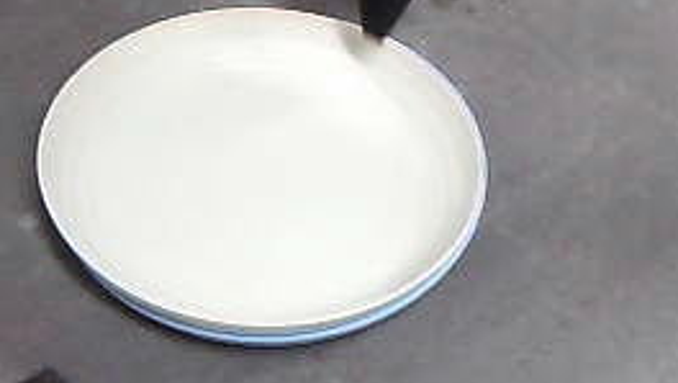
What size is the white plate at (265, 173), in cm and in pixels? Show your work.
Actual size ≈ 20.8 cm
Edges: (39, 176), (486, 176)
Apparent size = 486 - 39 = 447 px
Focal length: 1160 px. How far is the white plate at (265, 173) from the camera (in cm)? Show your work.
Distance = focal length * actual size / apparent size = 1160 * 20.8 / 447 = 54.0 cm
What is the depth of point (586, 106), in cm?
64.1
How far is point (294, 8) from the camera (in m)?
0.66
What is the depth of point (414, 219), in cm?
56.5
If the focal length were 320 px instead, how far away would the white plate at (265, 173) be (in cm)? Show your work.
Distance = focal length * actual size / apparent size = 320 * 20.8 / 447 = 14.9 cm
